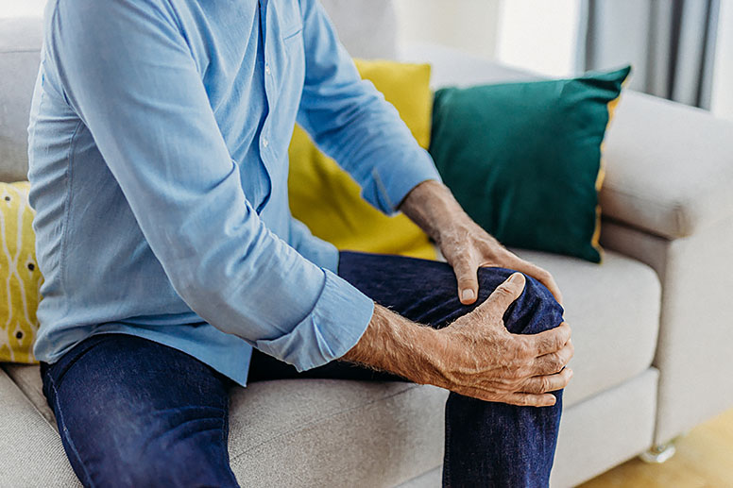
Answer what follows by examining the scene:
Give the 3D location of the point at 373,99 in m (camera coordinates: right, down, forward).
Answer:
(0.01, -0.24, 1.25)

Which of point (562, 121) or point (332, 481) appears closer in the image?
point (332, 481)

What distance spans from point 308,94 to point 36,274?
1.67ft

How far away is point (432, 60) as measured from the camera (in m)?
1.90

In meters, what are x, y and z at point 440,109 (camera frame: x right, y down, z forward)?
(0.16, -0.28, 1.57)

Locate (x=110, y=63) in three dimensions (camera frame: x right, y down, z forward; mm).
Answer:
(-249, -175, 728)

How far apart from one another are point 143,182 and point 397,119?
0.60 m

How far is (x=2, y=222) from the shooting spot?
1082mm

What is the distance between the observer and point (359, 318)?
86 cm

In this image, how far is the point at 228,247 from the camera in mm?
795

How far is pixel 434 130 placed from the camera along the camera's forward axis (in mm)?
1573

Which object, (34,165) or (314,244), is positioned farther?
(314,244)

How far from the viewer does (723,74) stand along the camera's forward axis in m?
2.51

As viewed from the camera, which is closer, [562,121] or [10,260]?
[10,260]

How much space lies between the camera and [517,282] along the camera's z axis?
1002mm

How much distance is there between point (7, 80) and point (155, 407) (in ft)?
2.11

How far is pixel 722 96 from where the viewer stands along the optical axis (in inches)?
99.8

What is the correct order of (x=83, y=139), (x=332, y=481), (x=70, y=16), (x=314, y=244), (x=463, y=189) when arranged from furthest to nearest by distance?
(x=463, y=189) → (x=314, y=244) → (x=332, y=481) → (x=83, y=139) → (x=70, y=16)

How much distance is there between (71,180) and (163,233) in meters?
0.19

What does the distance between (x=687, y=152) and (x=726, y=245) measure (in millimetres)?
200

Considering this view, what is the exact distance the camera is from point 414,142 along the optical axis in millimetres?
1263

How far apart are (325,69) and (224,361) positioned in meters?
0.51

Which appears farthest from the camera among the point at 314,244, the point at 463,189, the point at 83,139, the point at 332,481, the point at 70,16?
the point at 463,189
